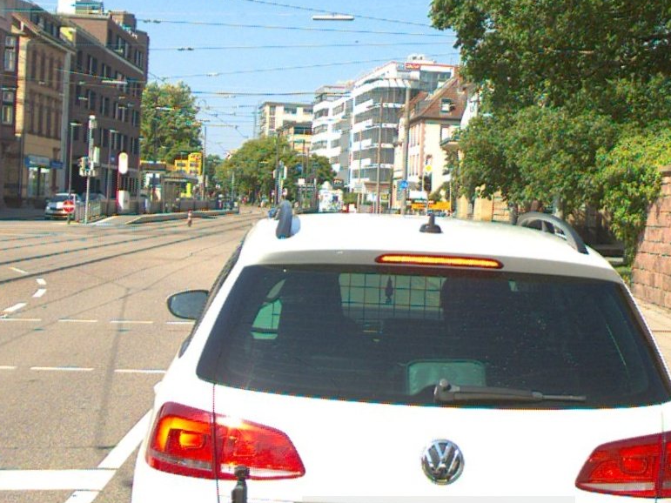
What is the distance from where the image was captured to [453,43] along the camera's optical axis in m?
29.8

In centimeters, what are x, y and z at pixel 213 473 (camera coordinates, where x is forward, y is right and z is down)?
(366, -31, 55)

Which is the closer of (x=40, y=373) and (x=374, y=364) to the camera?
(x=374, y=364)

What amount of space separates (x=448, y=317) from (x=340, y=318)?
30 centimetres

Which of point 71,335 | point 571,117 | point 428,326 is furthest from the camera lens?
point 571,117

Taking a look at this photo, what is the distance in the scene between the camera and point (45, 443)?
336 inches

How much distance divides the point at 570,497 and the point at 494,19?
22458 mm

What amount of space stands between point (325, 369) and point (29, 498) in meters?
3.84

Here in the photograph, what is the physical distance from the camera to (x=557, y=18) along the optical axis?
2563 centimetres

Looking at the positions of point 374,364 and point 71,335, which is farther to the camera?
point 71,335

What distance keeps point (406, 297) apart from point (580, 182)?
34.5 meters

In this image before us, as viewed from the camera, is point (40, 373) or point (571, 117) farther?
point (571, 117)

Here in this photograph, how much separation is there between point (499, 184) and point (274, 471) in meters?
48.5

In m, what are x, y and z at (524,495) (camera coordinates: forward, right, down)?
(3.57, 0.48, 0.59)

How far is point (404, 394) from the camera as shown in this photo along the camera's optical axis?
3.66m

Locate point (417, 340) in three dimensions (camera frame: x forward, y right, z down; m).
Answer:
(3.71, 0.22, 0.22)

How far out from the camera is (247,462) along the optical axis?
12.1 ft

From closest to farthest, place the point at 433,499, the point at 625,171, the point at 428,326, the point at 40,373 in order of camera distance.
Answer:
1. the point at 433,499
2. the point at 428,326
3. the point at 40,373
4. the point at 625,171

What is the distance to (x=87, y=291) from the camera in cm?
2249

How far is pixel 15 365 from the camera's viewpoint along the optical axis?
12.4 metres

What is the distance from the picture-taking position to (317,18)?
57677 mm

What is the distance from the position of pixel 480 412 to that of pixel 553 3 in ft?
74.1

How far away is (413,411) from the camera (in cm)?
360
